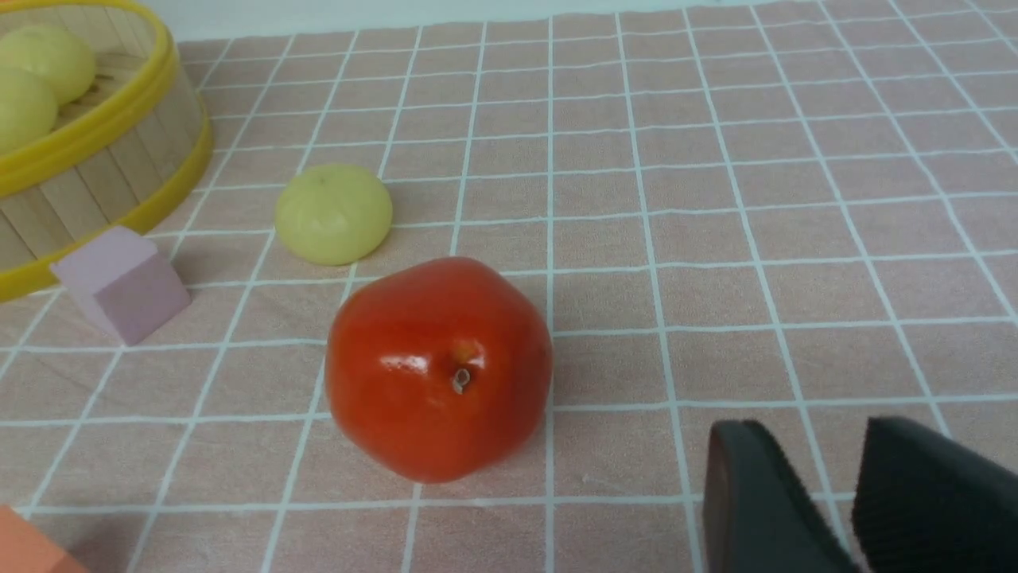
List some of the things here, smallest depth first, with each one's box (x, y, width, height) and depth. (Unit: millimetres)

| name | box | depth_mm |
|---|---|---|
| red tomato | [325, 257, 228, 226] | 218 |
| light purple block | [50, 227, 141, 118] | 309 |
| yellow-green fruit | [275, 164, 118, 102] | 338 |
| yellow rimmed wooden basket | [0, 0, 212, 302] | 367 |
| yellow-green fruit | [0, 68, 58, 87] | 397 |
| yellow-green fruit | [0, 24, 97, 81] | 425 |

